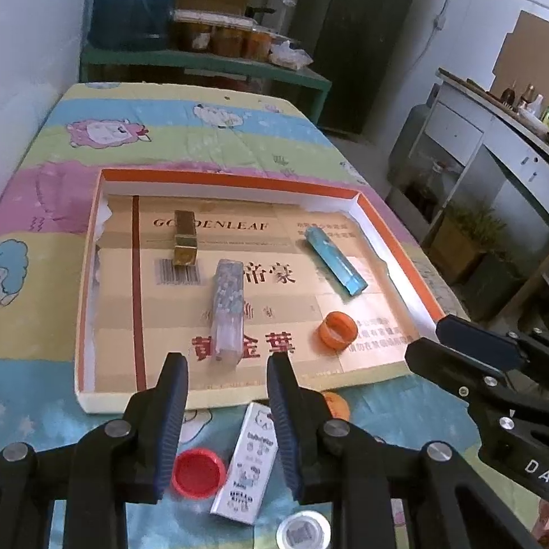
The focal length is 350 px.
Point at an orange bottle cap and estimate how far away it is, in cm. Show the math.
Pixel: (335, 330)
Endpoints: (323, 319), (351, 344)
Size in the image = √((351 - 323)² + (344 - 319)²) = 38 px
Actual size ≈ 3.0 cm
Distance from the camera = focal length · actual size / size in the image = 350 · 3.0 / 38 = 27.6 cm
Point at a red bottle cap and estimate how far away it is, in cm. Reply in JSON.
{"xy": [198, 470], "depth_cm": 17.2}
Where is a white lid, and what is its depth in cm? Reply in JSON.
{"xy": [301, 535], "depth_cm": 15.7}
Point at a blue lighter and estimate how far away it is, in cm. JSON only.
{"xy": [335, 261], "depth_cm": 31.4}
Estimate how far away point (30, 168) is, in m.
0.35
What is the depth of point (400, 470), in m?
0.06
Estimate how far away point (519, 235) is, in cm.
109.1
